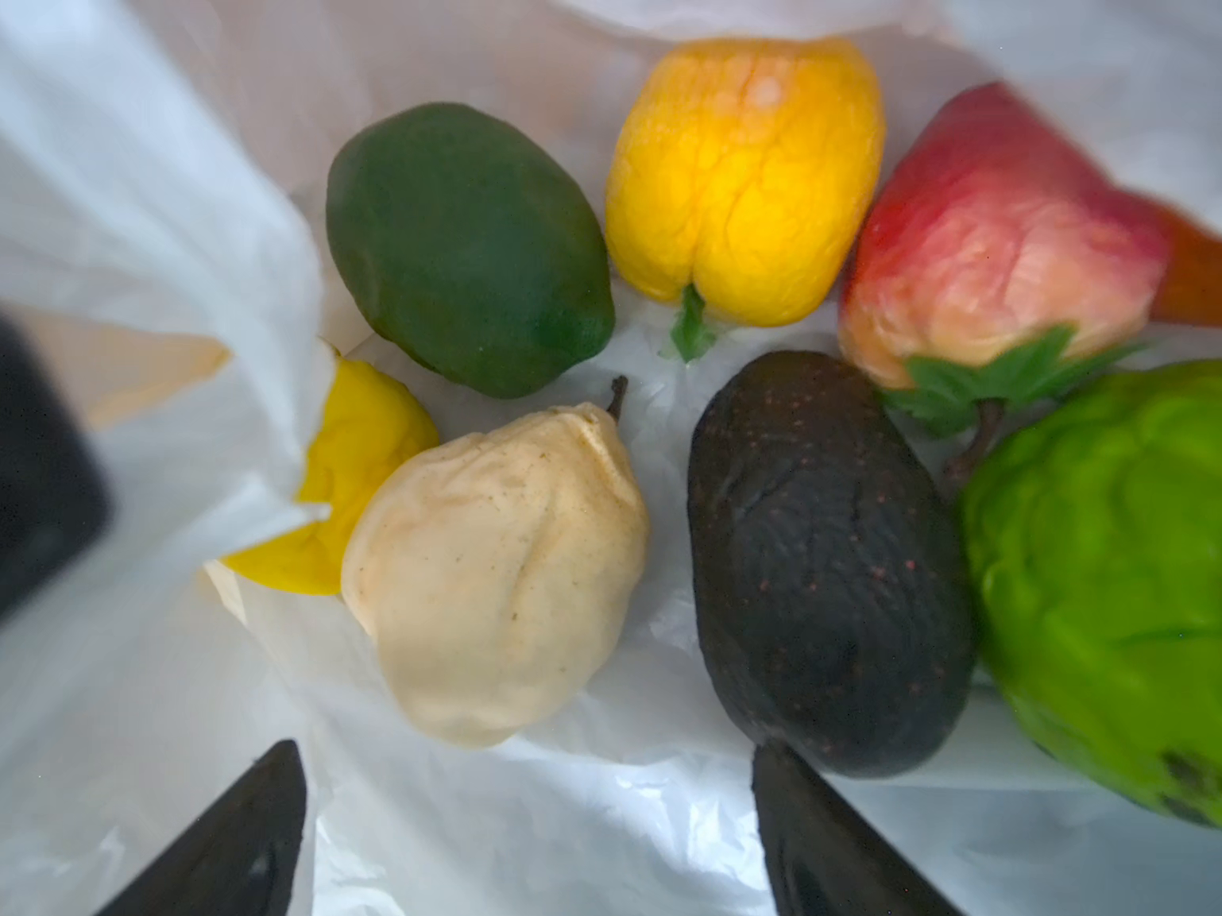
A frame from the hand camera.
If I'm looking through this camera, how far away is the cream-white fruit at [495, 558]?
about 4.2 inches
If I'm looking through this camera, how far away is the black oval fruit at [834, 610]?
about 3.9 inches
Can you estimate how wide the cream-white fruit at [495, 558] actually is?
about 2.6 inches
